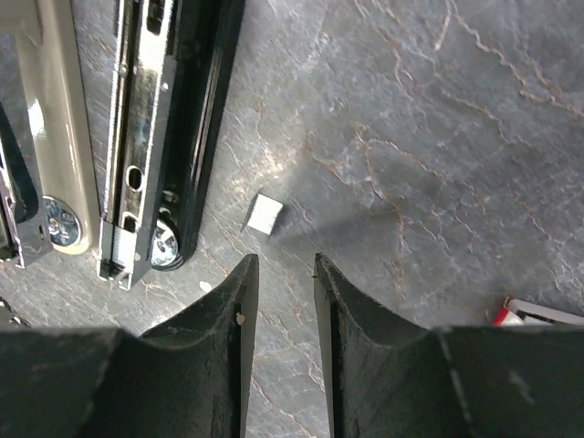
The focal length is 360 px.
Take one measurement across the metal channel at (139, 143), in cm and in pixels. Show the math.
Physical size ≈ 2.0 cm
Endpoints: (108, 141), (164, 145)
Apparent size = √((164 − 108)² + (145 − 141)²) = 56 px
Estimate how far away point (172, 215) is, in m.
0.158
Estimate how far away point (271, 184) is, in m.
0.148
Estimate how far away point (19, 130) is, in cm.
13.6
